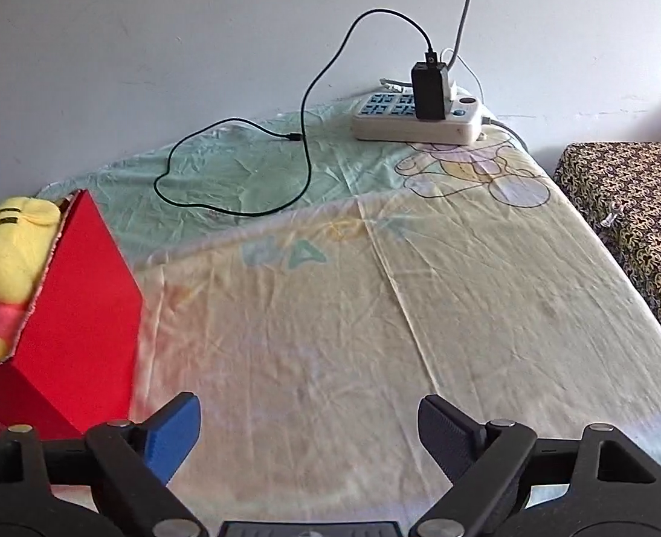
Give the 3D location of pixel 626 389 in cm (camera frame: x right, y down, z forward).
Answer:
(20.0, 7.8, 24.6)

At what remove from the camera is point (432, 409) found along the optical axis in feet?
0.395

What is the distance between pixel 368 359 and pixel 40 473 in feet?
0.862

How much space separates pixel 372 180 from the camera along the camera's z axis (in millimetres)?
484

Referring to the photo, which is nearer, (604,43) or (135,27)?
(135,27)

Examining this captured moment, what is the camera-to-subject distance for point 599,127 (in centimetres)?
73.8

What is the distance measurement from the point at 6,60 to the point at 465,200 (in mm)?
723

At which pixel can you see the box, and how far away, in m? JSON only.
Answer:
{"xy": [81, 321], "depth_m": 0.273}

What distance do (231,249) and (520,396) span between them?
0.952ft

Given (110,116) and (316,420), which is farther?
(110,116)

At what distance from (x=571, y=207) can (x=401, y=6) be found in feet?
1.324

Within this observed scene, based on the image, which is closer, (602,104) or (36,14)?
(36,14)

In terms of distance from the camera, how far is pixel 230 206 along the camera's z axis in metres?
0.498

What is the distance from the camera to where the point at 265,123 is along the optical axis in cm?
66.3

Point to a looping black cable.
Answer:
(238,188)

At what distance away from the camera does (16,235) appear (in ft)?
0.782

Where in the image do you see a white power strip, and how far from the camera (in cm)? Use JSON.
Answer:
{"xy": [412, 124], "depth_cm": 51.9}

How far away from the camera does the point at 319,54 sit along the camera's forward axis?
2.066ft

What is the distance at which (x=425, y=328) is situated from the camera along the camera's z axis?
0.321 m

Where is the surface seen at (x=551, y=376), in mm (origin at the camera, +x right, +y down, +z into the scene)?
(148, 70, 269)
